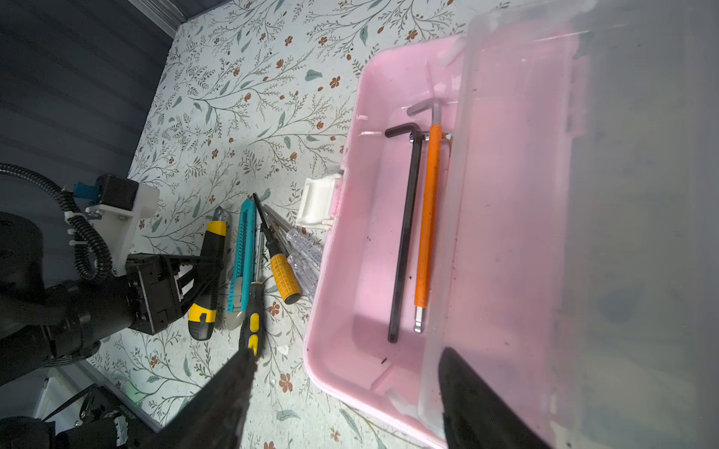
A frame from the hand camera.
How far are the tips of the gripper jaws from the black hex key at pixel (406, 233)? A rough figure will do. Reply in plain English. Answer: Distance from the fingertips to the black hex key at pixel (406, 233): 16 centimetres.
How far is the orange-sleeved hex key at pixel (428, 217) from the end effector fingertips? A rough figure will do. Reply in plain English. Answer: Distance from the claw tips to the orange-sleeved hex key at pixel (428, 217) is estimated at 16 centimetres.
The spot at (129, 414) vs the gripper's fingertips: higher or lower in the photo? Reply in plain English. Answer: In the photo, the spot at (129, 414) appears lower than the gripper's fingertips.
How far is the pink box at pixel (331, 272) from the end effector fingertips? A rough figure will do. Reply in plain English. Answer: The straight-line distance between the gripper tips and the pink box at pixel (331, 272) is 11 centimetres.
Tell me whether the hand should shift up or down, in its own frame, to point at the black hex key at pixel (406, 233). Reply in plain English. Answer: To aim directly at the black hex key at pixel (406, 233), the end effector must shift, in its own frame, down.
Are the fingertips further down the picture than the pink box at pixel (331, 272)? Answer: Yes.
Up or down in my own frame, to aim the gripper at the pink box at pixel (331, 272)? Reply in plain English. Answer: In the gripper's own frame, pointing straight at the pink box at pixel (331, 272) requires the gripper to move down.
